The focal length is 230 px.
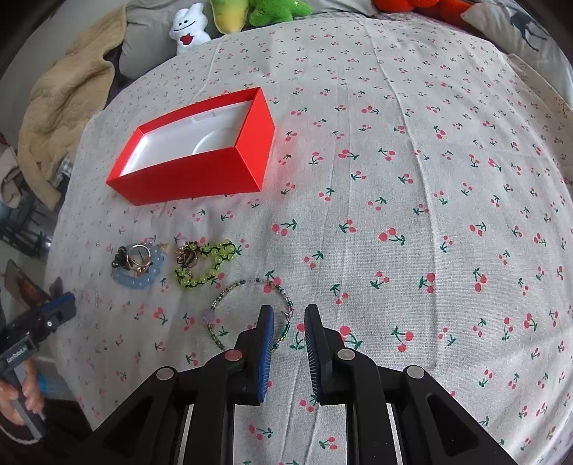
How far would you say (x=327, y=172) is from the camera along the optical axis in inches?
7.25

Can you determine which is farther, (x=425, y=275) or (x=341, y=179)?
(x=341, y=179)

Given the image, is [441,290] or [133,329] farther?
[133,329]

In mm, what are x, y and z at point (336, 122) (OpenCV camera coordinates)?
(51, -115, 212)

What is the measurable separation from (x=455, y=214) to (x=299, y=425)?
18.7 cm

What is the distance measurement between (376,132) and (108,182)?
288 millimetres

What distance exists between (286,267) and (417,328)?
99mm

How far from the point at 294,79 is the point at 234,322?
291 millimetres

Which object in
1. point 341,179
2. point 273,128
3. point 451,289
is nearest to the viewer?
point 451,289

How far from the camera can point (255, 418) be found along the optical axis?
0.360ft

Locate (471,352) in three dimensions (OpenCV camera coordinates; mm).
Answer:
(124, 76, 96)

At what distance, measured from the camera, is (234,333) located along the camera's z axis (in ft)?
0.464

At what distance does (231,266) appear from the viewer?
0.562 feet

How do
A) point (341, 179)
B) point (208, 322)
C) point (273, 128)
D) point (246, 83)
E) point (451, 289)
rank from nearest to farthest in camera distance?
point (451, 289), point (208, 322), point (341, 179), point (273, 128), point (246, 83)

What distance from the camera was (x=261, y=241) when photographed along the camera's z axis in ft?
0.566

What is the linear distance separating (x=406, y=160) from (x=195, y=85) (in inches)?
15.27

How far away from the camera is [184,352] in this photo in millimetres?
142

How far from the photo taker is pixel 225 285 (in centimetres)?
16.4

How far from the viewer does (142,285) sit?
18.6cm

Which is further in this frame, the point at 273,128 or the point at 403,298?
the point at 273,128

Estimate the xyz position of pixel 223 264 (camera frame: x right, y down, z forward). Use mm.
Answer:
(-50, 25, 173)

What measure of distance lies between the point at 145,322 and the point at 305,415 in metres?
0.156

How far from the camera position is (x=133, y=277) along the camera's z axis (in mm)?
192
